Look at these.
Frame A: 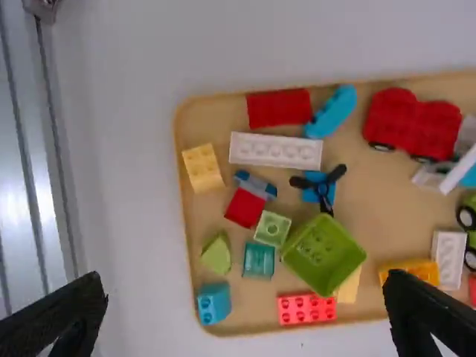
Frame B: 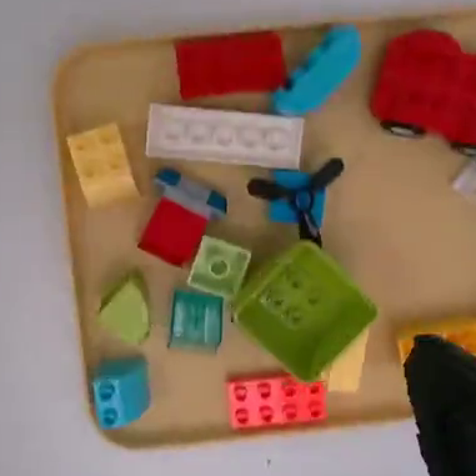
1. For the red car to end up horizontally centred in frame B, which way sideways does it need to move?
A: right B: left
B
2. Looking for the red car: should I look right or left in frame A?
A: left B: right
B
